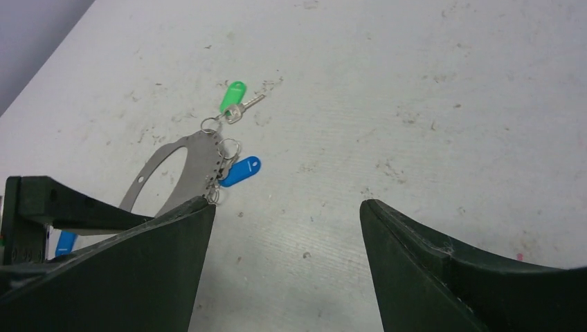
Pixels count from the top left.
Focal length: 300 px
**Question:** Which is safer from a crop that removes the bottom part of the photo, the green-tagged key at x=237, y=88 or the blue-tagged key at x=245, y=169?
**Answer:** the green-tagged key

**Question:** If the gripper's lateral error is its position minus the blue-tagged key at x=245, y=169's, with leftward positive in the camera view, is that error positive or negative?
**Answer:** negative

